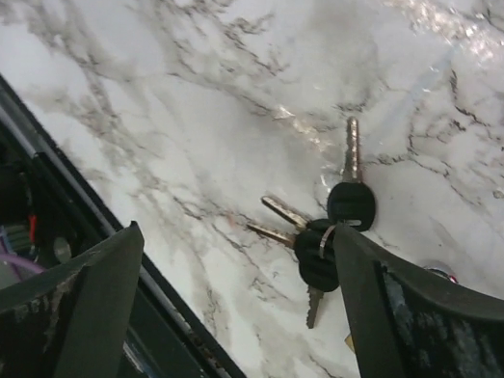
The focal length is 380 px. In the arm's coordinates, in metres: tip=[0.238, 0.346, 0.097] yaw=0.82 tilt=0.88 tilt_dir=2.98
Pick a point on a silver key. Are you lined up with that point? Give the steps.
Silver key: pixel (315, 295)
Spot straight below the gripper: (323, 198)
Offset right in the image: about -0.004 m
Offset up in the image: about -0.061 m
Image right, in the arm's axes = (cos(yaw), sin(yaw)) = (cos(0.82), sin(0.82)) = (0.682, 0.731)
Image up, in the arm's axes = (-sin(yaw), cos(yaw)) = (-0.731, 0.682)
Move = offset right * image right + offset up * image up = -0.004 * (0.682, 0.731) + (-0.061) * (-0.731, 0.682) = (0.042, -0.045) m
Target = tip + move = (0.238, 0.346) + (0.042, -0.045) = (0.280, 0.301) m
Distance to move = sqrt(0.042^2 + (-0.045)^2) = 0.062 m
Lined up (within 0.02 m)? 0.062 >= 0.02, so no
